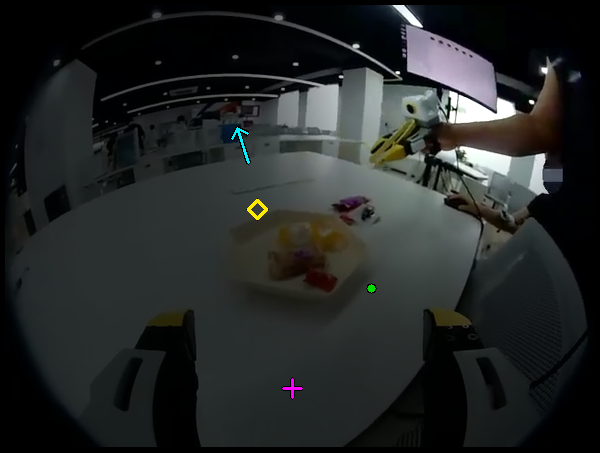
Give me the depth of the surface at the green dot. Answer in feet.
0.8 feet
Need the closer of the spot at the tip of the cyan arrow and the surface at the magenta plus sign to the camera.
the surface at the magenta plus sign
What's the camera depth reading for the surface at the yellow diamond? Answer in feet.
1.5 feet
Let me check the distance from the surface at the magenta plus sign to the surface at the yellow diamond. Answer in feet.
1.3 feet
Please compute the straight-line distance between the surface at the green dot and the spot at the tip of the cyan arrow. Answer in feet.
8.4 feet
